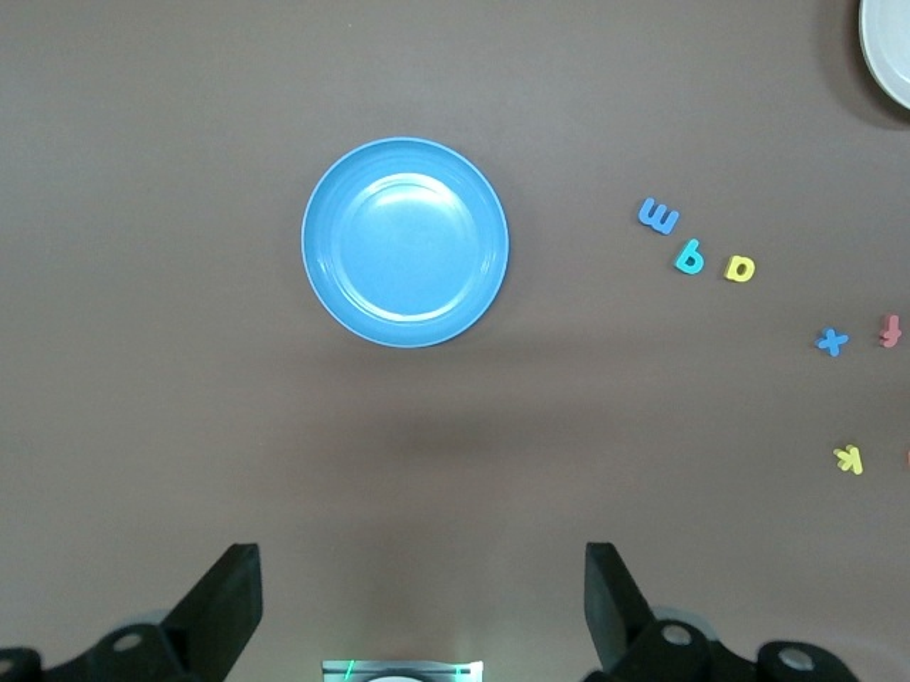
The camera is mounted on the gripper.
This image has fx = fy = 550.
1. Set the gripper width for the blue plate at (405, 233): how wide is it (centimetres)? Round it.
20
